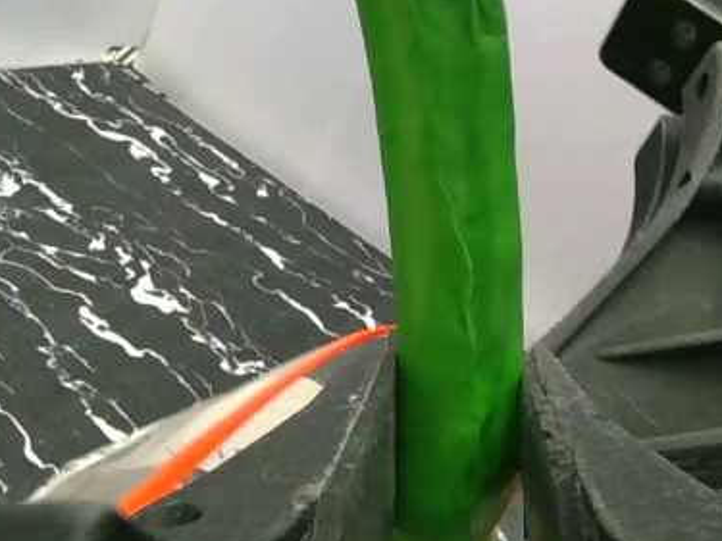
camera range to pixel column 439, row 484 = 125 millimetres
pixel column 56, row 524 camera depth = 38 millimetres
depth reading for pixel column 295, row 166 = 839 millimetres
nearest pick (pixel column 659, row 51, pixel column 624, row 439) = pixel column 624, row 439
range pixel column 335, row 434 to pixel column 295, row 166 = 749 millimetres
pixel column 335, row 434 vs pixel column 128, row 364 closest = pixel column 335, row 434
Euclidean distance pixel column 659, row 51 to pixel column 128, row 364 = 378 millimetres
